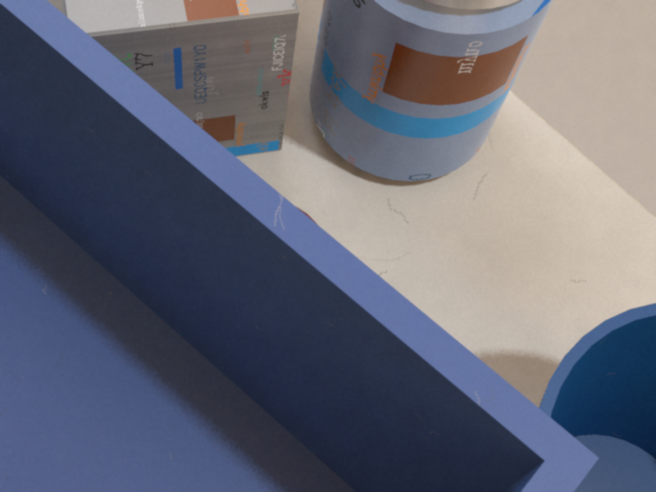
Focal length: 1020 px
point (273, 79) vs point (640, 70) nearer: point (273, 79)
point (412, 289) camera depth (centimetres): 33.0
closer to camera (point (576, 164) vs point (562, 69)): point (576, 164)
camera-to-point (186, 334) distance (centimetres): 30.6
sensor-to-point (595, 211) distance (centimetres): 34.9
